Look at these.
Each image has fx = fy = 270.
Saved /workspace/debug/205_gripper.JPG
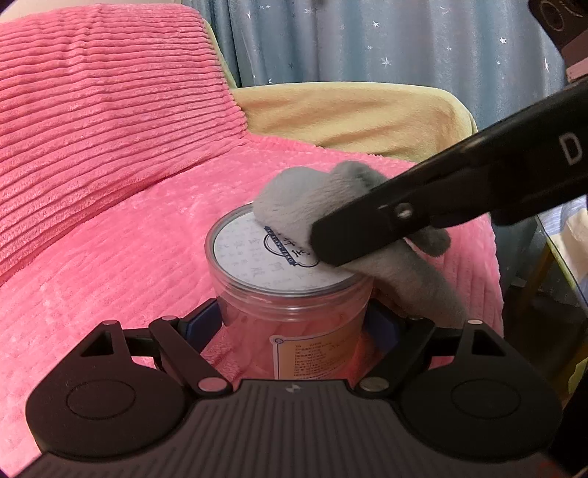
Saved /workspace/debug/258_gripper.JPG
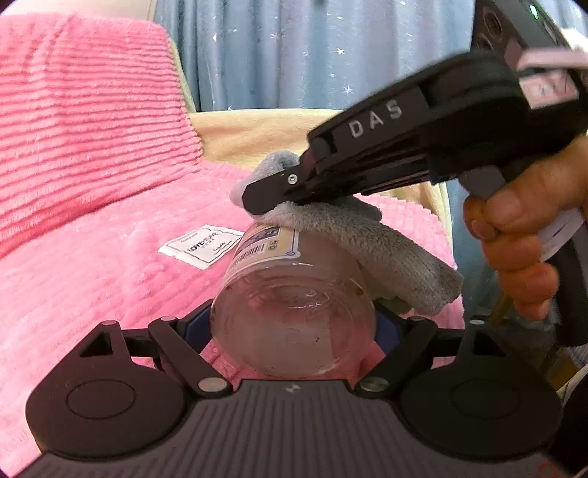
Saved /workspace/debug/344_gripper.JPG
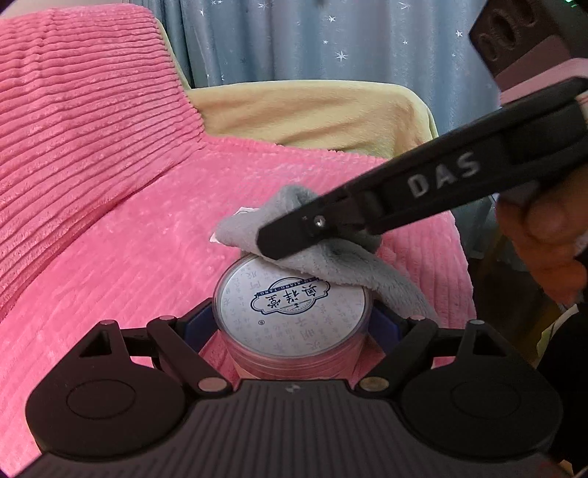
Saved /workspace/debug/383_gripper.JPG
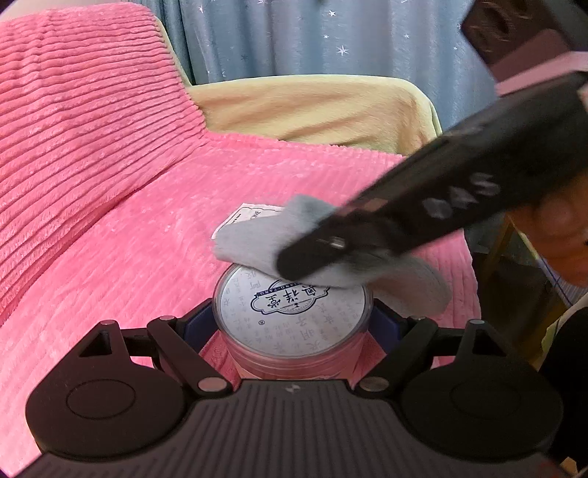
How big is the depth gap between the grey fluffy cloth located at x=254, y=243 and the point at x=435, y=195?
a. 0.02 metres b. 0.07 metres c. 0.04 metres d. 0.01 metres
b.

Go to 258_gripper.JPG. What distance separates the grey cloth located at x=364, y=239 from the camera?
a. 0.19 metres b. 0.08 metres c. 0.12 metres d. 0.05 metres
c.

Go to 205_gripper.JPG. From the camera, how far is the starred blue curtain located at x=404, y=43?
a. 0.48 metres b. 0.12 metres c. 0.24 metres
a.

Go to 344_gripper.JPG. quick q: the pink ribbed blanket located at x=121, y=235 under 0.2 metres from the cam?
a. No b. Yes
a.

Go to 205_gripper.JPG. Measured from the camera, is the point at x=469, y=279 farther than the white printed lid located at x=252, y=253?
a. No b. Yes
b.

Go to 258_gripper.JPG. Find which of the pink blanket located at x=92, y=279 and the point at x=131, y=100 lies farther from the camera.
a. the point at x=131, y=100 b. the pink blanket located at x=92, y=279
a.

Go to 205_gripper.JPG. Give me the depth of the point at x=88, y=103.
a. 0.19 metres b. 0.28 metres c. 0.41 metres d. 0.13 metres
b.

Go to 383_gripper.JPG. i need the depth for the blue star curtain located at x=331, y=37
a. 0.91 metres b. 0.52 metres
b.

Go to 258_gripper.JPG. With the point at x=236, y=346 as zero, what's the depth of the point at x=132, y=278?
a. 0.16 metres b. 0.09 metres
b.

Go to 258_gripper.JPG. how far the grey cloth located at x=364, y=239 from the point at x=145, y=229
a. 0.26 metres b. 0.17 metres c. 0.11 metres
a.

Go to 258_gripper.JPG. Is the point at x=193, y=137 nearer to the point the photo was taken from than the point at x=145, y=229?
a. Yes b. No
b.

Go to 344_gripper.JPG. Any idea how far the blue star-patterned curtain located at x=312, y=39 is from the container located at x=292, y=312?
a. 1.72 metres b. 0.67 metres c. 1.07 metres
b.

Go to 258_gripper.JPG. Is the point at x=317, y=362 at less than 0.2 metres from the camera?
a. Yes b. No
a.

